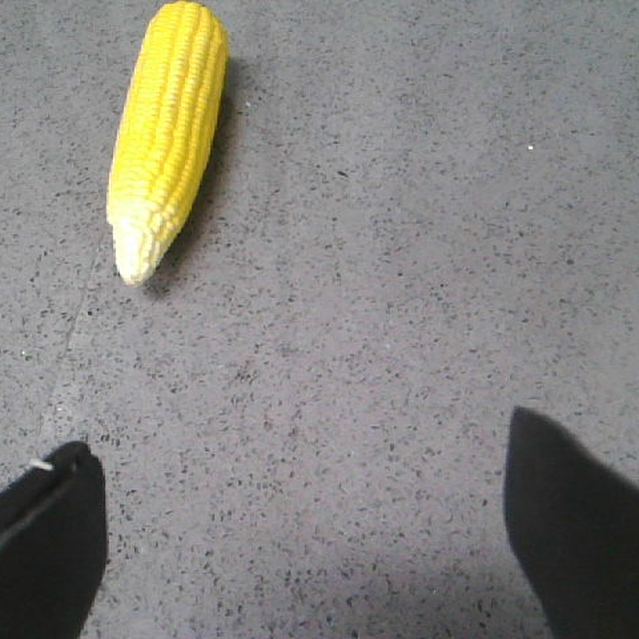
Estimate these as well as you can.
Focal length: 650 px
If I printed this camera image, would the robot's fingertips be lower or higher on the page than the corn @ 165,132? Lower.
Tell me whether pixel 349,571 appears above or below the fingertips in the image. Below.
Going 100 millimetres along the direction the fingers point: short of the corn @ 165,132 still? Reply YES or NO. YES.
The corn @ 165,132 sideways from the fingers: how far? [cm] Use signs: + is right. -6.9
